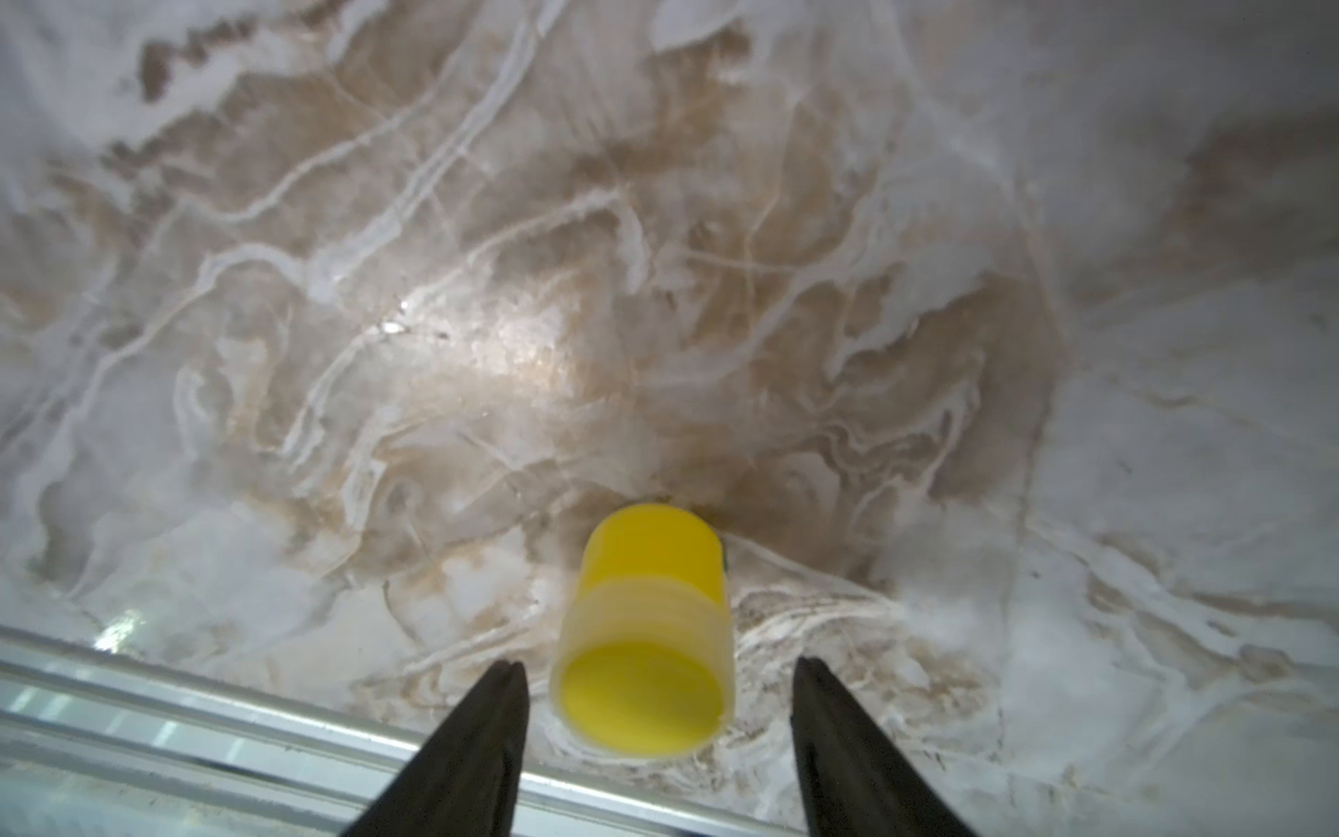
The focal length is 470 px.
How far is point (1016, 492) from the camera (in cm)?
9.9
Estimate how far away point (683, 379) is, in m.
0.09
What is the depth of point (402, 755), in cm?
15.9
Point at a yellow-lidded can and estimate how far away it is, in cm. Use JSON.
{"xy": [644, 664], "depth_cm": 8.1}
